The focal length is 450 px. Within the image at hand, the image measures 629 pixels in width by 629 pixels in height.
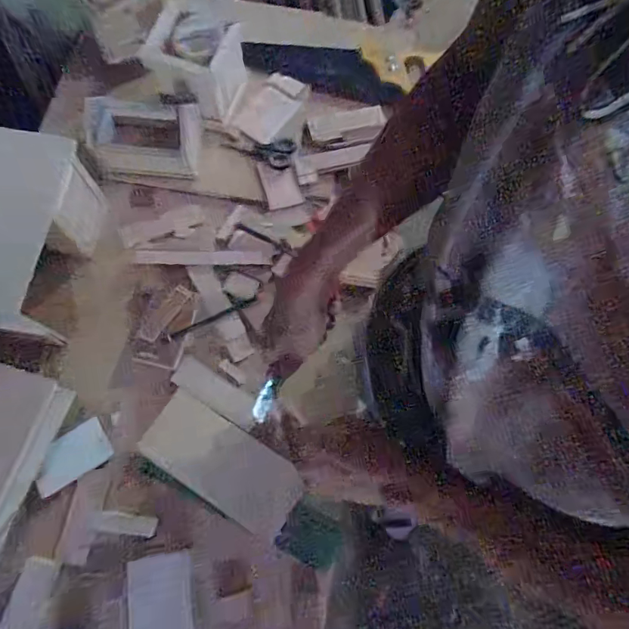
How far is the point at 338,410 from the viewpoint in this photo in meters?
0.456

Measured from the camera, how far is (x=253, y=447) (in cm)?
54.9

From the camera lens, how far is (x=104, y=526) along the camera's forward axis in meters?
0.508

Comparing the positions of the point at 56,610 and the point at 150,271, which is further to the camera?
the point at 150,271

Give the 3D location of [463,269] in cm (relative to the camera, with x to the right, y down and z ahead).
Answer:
(8.7, -2.6, 26.4)

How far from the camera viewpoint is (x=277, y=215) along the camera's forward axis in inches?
25.21

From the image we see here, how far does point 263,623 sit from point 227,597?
47mm

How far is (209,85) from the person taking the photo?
2.111ft

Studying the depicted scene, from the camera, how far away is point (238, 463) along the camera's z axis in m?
0.543

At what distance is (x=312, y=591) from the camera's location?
0.496 metres

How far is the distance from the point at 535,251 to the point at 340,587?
431 millimetres

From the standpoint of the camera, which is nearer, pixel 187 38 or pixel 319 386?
pixel 319 386

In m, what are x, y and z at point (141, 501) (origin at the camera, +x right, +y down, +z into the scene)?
(-0.201, 0.218, 0.524)

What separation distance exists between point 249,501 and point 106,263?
0.357 metres

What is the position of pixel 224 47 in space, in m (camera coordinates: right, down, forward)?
(-0.123, -0.364, 0.613)

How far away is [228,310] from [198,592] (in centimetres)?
32.7

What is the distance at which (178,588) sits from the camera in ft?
1.640

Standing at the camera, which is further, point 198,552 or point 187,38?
point 187,38

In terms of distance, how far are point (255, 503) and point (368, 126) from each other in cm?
54.3

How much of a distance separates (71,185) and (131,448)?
355mm

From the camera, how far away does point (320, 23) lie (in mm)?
687
